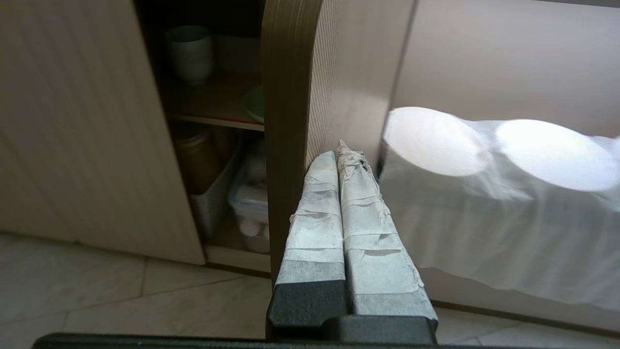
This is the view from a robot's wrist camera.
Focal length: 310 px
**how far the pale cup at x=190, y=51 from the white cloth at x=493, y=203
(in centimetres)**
That's roughly 76.3 centimetres.

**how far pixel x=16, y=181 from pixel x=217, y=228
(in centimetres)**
That's roughly 52.7 centimetres.

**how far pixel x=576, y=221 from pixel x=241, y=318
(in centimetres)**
That's roughly 84.2 centimetres.

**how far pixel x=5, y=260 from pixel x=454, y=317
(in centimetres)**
That's roughly 140.6 centimetres.

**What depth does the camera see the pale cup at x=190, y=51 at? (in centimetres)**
Maybe 74.1 centimetres.

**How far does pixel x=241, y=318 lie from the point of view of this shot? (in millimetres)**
It's roughly 877 millimetres from the lens.

